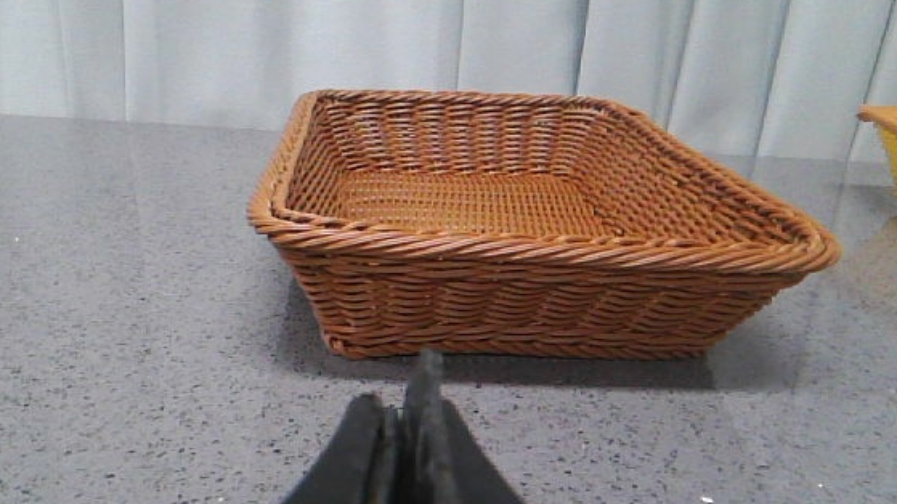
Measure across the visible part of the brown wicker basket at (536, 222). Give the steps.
Actual size ≈ 23.8 cm
Opposite edges: (252, 224), (820, 224)
Size in pixels = 820 - 252 = 568 px
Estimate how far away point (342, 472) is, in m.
0.094
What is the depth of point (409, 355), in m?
0.343
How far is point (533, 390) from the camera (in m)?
0.325
